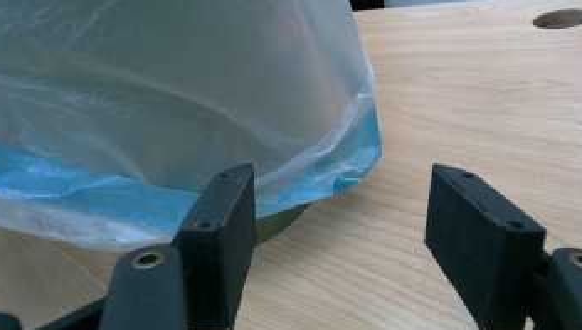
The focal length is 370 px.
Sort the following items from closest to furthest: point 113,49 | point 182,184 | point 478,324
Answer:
point 478,324 → point 113,49 → point 182,184

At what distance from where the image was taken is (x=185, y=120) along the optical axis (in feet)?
0.559

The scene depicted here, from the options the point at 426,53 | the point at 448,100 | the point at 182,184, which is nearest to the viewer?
the point at 182,184

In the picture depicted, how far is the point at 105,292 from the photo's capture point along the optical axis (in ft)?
0.793

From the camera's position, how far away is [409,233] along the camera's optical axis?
199 millimetres

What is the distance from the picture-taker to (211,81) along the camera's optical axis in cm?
16.4

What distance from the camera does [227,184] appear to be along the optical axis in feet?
0.329

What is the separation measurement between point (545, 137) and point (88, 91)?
0.842ft

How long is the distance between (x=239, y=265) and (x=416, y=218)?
14.3 cm

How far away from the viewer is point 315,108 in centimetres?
19.0

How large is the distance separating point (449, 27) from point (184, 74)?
369 mm

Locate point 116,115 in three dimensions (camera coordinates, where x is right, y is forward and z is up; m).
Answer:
(-0.074, 0.161, 0.021)

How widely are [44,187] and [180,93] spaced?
76 millimetres

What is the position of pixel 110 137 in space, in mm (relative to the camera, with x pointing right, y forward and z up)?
(-79, 164, 12)

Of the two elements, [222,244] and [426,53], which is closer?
[222,244]

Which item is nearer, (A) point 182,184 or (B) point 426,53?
(A) point 182,184

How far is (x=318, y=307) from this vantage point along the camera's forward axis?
18.0cm

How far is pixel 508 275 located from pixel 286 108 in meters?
0.132

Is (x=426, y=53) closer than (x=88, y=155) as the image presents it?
No

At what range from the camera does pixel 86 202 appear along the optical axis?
0.559ft

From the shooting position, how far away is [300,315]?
18.0 cm

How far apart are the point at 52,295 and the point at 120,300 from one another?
0.801 ft

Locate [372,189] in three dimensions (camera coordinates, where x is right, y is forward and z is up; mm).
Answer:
(54, 238, -16)
